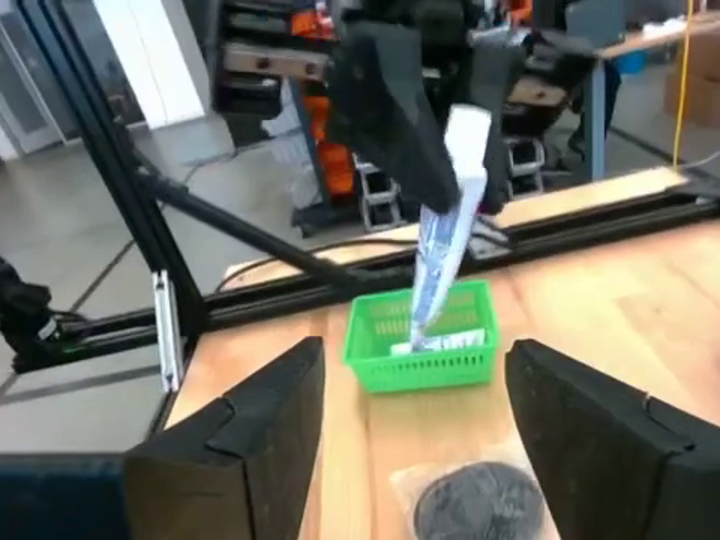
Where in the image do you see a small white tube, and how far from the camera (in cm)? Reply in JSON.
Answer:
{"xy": [443, 225], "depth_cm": 18.8}

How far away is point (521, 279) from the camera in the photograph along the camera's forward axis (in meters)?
0.608

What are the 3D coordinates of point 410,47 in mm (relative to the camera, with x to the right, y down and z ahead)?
(20, -88, 192)

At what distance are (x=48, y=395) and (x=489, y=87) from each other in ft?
8.202

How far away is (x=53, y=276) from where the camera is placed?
3123 millimetres

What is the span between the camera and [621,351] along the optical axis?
469mm

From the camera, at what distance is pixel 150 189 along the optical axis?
1.874 ft

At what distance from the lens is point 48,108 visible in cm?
510.3

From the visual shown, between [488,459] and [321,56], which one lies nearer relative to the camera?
[321,56]

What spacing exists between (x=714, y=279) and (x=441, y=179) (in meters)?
0.500

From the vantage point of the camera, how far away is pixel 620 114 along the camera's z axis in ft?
11.375

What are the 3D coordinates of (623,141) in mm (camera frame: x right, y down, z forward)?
(1675, -815, 3058)

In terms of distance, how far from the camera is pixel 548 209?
28.71 inches

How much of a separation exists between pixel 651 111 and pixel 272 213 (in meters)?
2.737

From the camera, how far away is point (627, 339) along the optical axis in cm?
48.0

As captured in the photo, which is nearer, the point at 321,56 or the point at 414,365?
the point at 321,56

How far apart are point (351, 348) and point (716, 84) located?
334.6 centimetres

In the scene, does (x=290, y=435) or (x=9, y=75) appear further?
(x=9, y=75)
